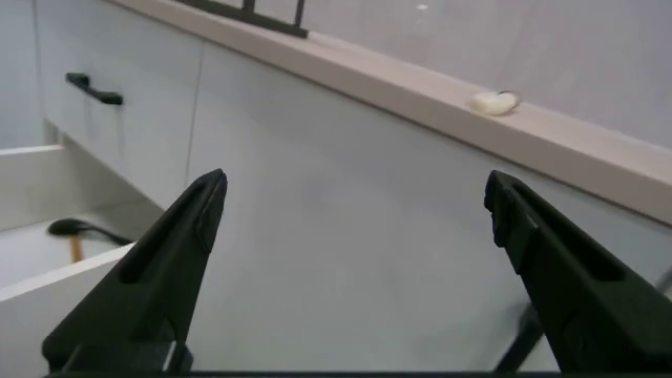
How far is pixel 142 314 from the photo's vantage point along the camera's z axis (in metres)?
0.07

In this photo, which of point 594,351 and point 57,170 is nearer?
point 594,351

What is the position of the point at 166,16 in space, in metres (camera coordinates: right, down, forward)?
(-0.164, -0.168, 0.333)

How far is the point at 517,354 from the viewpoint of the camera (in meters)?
0.23

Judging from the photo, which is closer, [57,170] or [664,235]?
[664,235]

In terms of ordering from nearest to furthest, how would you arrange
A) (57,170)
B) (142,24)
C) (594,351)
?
(594,351) → (142,24) → (57,170)

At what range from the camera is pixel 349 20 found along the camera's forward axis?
848mm

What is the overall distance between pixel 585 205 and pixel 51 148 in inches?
28.05

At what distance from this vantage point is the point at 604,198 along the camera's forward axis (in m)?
0.19

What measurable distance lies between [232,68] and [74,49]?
0.31 meters

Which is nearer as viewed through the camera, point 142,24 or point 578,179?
point 578,179

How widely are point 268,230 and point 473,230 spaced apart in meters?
0.19

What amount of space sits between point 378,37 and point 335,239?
2.187 ft

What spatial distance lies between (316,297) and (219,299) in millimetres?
150

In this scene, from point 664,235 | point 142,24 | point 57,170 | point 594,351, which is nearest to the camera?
point 594,351

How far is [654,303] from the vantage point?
0.07 metres

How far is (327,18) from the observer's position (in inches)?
34.43

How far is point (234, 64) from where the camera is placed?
0.31 metres

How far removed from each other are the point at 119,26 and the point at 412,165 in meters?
0.37

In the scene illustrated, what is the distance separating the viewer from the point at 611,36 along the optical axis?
2.021 feet

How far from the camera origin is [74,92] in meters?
0.49

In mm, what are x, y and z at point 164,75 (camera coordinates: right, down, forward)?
(-182, -121, 366)

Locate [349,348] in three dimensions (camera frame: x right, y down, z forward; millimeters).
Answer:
(15, 153, 324)
